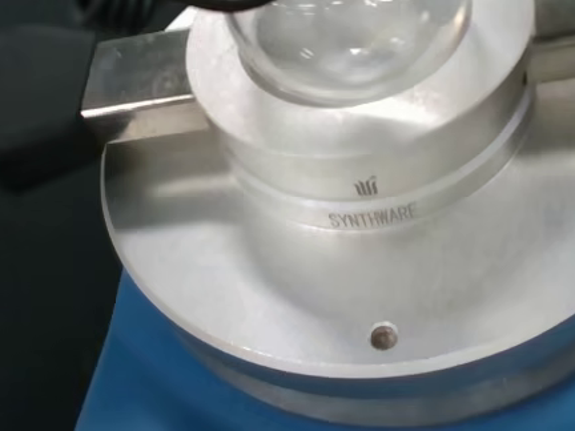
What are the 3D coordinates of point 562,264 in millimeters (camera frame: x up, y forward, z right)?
(-10, 172, 58)

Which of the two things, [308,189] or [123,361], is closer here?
[308,189]

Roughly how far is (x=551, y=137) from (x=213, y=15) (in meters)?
0.087

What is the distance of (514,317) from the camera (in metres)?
0.167

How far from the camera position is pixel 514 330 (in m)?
0.166

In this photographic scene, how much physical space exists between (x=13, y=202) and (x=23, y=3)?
126 millimetres

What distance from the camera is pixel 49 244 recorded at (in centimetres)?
29.3

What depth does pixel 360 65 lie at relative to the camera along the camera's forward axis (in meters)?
0.169

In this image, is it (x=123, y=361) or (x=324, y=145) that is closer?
(x=324, y=145)

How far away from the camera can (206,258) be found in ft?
0.638

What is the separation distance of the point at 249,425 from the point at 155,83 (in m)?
0.087

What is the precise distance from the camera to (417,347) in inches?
6.65

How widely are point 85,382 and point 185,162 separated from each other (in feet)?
0.284

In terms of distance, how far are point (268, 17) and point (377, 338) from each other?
7.1 cm

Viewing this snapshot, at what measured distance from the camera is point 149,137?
0.725 feet

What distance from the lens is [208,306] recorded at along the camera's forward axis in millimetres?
187

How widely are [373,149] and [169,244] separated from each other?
0.060m

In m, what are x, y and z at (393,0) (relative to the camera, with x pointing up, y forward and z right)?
(0.044, 0.164, 0.021)

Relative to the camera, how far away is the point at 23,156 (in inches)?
7.55

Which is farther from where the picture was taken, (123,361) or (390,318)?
(123,361)

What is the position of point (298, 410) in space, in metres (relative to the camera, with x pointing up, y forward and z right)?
(-0.046, 0.193, 0.003)
